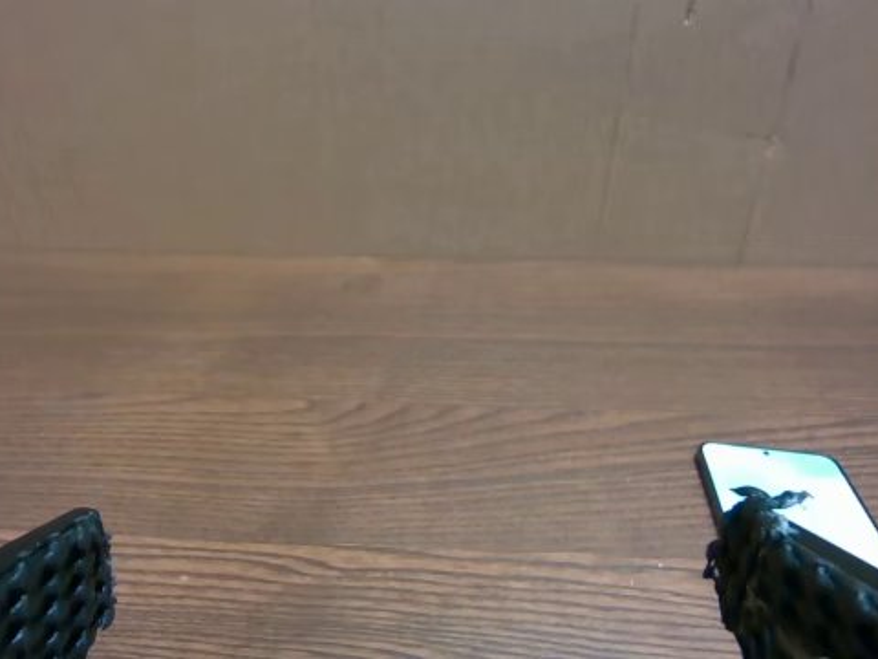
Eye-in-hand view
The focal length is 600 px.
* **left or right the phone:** right
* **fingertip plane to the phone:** 0.196 m
